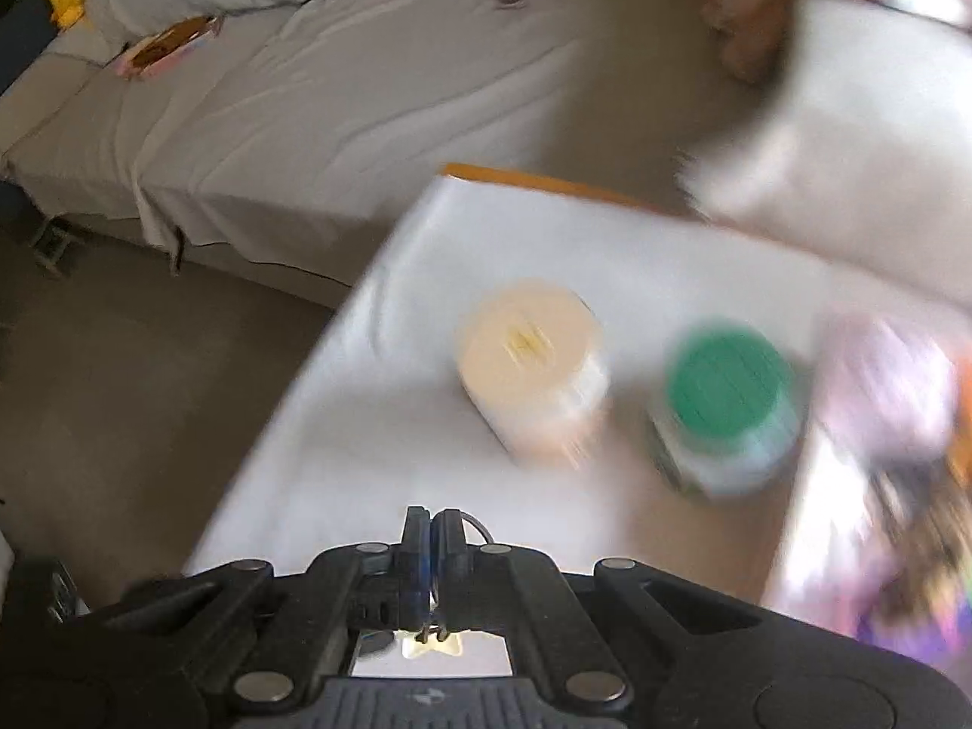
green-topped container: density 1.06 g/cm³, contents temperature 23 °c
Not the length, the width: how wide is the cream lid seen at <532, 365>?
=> About 2.9 inches.
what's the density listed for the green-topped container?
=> the listed density is 1.06 g/cm³.
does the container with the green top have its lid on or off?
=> its lid is on.
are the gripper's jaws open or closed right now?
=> the gripper is closed, with its fingertips together.
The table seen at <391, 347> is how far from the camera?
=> About 16.8 inches.
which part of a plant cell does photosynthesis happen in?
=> the chloroplasts
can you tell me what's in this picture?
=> a blurry view from a black gripper over a white-covered table with two lidded containers, one peach-topped and one green-topped, with some colorful items to the right and a sheet-covered bed or couch behind.
